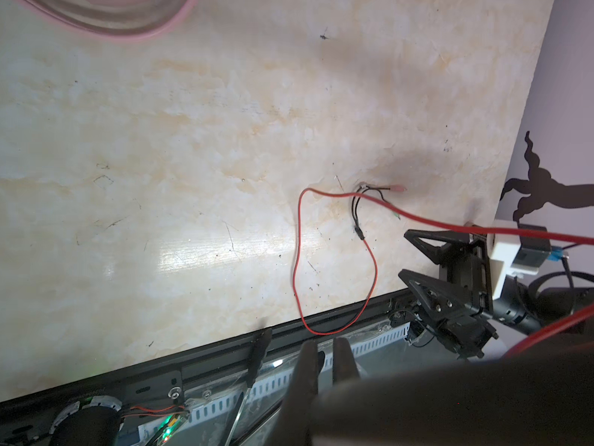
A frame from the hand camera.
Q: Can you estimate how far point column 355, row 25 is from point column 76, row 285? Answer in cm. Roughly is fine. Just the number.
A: 46
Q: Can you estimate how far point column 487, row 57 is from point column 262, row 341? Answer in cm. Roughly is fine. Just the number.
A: 65
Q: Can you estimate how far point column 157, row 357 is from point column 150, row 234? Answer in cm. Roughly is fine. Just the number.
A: 17
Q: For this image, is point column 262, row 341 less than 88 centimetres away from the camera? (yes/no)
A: Yes
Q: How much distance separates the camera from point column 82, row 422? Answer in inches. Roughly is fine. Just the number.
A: 13
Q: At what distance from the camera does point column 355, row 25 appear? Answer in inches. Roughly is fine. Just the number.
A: 13
